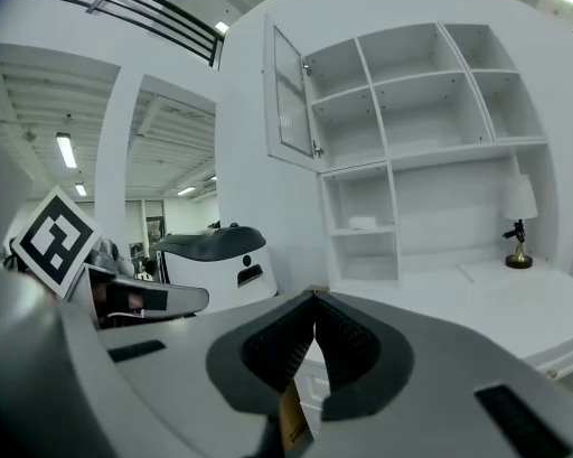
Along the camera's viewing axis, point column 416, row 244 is 72cm out.
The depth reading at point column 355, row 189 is 84cm.
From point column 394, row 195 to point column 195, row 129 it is 309cm.
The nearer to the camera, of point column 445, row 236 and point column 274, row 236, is point column 445, row 236.
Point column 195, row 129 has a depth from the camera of 241cm.
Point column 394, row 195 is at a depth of 54cm.
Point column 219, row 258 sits 75cm from the camera.
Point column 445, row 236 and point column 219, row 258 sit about 110cm from each other.
